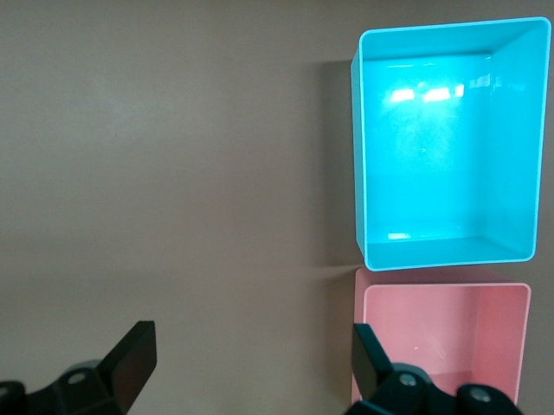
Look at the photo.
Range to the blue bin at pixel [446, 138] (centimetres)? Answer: ~54.1 cm
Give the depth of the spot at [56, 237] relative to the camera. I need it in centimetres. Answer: ~55.3 cm
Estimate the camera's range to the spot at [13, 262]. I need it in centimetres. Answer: ~56.1 cm
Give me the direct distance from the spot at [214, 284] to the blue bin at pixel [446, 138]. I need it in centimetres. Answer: ~45.4 cm
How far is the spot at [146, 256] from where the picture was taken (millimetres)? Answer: ~559 mm
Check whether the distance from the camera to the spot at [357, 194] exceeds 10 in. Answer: Yes
